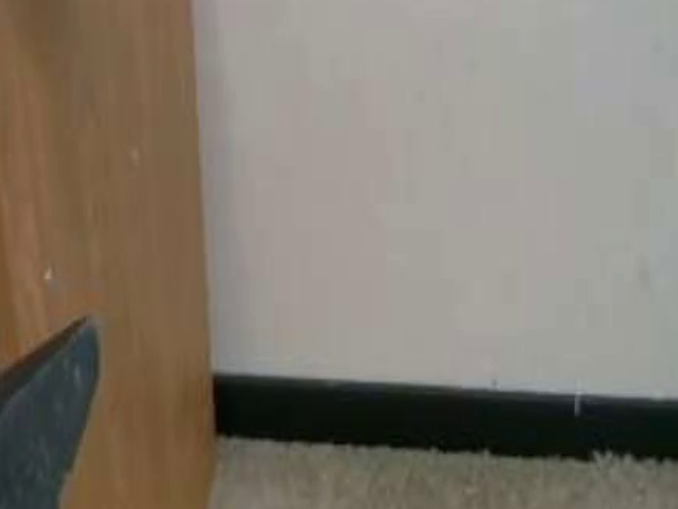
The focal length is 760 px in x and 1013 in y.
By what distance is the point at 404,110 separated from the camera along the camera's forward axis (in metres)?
0.70

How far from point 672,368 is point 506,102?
291mm

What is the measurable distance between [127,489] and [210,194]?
29.3 cm

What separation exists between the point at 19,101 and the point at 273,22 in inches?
14.57

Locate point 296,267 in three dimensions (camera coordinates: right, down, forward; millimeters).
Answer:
(-42, 9, 763)

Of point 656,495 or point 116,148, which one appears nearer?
point 116,148

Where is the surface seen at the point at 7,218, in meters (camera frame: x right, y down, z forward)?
(-0.146, -0.012, 0.336)

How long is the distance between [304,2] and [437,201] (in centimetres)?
19.0

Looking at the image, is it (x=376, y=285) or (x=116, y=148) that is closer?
(x=116, y=148)

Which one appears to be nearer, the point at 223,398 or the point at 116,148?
the point at 116,148

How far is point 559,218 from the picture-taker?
737 mm

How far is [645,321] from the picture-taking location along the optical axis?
77.4 centimetres

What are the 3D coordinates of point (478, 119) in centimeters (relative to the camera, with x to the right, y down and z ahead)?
(13.0, -9.4, 70.6)

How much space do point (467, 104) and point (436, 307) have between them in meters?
0.16

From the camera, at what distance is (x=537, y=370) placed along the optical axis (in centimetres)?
79.6

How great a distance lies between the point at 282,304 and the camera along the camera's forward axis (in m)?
0.78

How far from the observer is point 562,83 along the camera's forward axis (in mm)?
692

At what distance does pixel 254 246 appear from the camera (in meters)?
0.75

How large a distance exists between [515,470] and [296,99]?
1.181 feet

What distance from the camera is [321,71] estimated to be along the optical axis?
0.69 m

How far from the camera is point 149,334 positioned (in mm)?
523
